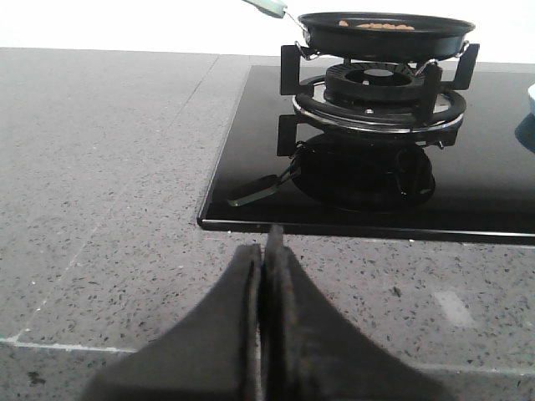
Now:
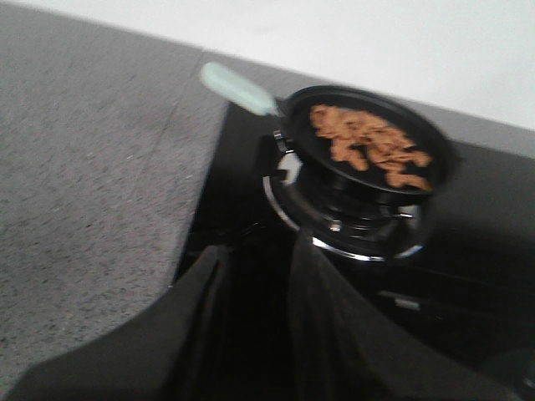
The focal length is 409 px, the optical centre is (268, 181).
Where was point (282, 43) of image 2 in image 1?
[288, 31]
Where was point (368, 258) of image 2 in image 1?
[409, 130]
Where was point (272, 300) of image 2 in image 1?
[320, 162]
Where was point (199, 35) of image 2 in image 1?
[213, 42]
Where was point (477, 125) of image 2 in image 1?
[492, 63]
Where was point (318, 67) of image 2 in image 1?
hidden
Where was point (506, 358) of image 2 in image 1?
out of view
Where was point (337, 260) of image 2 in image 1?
[377, 136]
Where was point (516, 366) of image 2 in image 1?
out of view
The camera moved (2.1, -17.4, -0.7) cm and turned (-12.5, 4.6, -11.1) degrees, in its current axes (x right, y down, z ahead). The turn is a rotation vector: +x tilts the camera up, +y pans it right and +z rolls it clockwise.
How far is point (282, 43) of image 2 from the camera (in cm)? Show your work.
In image 1: (288, 31)
Lens distortion: small
Corrected for the turn = (288, 31) rotated by (12.5, -4.6, 11.1) degrees = (297, -75)
Disparity in y = -75 − 43 = -118 px
Pixels from centre = -75 − 181 = -256 px
Depth = (focal length × move down − pixels from centre × move ahead) / disparity = (409 × (-17.4) − (-256) × (-0.7)) / (-118) = (-7116.6 − 179.2) / (-118) = -7295.8 / (-118) = 61.8 cm
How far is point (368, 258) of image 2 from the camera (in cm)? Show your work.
In image 1: (409, 130)
Lens distortion: small
Corrected for the turn = (409, 130) rotated by (12.5, -4.6, 11.1) degrees = (395, 65)
Disparity in y = 65 − 258 = -193 px
Pixels from centre = 65 − 181 = -116 px
Depth = (focal length × move down − pixels from centre × move ahead) / disparity = (409 × (-17.4) − (-116) × (-0.7)) / (-193) = (-7116.6 − 81.2) / (-193) = -7197.8 / (-193) = 37.3 cm
